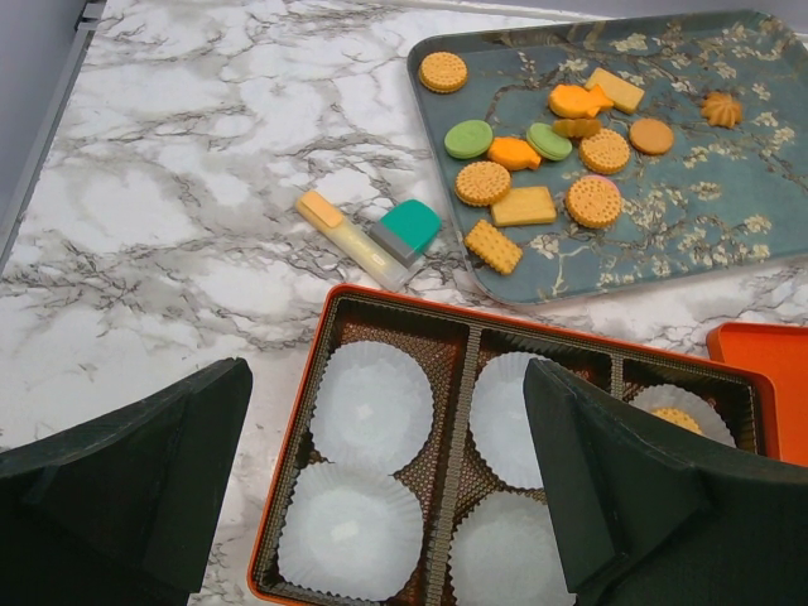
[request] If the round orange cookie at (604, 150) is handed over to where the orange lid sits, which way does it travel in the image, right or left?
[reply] right
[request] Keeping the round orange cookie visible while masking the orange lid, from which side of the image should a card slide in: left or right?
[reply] right
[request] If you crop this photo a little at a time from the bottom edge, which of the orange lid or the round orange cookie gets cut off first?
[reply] the orange lid
